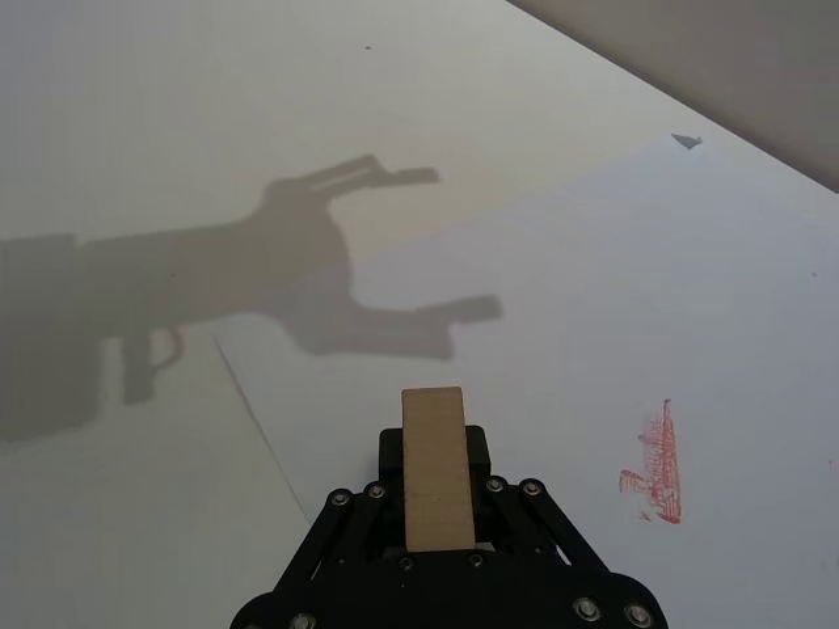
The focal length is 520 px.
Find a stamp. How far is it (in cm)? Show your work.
Position in the image: (438, 465)
Opposite edges: (404, 470), (468, 468)
Span in the image = sqrt((468 - 404)**2 + (470 - 468)**2) = 64 px
Real span ~ 1.7 cm
Depth = focal length * real span / span in the image = 520 * 1.7 / 64 = 13.8 cm
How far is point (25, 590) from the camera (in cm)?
15.7
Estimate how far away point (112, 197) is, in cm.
22.9
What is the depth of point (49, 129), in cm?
24.5
